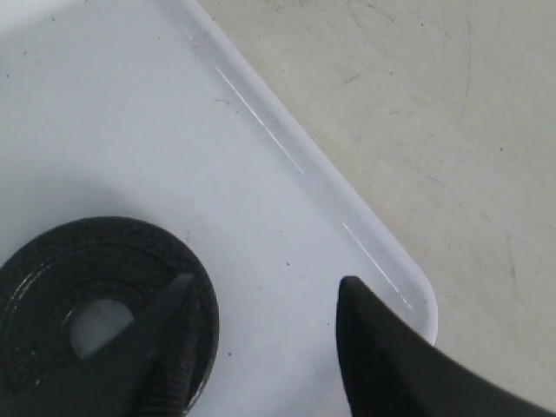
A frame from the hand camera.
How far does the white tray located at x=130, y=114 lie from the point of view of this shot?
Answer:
Approximately 0.213 metres.
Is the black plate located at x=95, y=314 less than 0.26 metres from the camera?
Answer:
yes
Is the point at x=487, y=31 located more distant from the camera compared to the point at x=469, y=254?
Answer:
yes
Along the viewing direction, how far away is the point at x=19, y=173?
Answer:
It's about 0.193 metres away.
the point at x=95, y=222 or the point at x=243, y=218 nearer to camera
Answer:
The point at x=95, y=222 is the nearer one.
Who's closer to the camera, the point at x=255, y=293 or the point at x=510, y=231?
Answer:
That would be the point at x=255, y=293.
